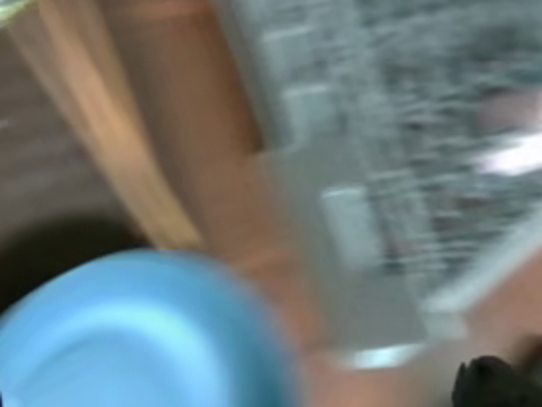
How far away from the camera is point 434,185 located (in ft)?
1.803

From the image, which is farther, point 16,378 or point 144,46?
point 144,46

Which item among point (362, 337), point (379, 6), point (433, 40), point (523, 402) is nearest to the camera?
point (523, 402)

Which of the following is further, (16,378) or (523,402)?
(16,378)

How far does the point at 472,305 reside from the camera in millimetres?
594

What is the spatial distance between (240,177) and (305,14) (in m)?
0.118

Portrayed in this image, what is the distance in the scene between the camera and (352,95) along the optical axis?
40.1 cm

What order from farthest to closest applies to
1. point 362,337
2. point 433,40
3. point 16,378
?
point 433,40, point 362,337, point 16,378

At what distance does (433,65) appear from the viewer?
1.893 ft

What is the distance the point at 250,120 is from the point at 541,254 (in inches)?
15.38

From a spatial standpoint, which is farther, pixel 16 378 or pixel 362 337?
pixel 362 337

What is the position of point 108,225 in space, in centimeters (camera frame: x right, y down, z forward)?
(-9.5, 1.2, 36.8)

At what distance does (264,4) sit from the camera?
1.362 feet

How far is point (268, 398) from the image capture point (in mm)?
387

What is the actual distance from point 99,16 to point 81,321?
0.603 ft

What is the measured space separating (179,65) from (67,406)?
0.222 metres

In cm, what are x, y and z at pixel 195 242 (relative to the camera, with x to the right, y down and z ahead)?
(-4.9, 2.4, 40.5)

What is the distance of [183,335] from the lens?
0.379 meters

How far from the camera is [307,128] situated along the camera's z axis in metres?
0.425

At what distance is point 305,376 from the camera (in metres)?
0.451

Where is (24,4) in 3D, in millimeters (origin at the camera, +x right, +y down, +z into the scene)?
(-143, -115, 354)

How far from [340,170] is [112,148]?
0.146 m

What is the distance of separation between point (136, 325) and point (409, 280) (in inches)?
6.72
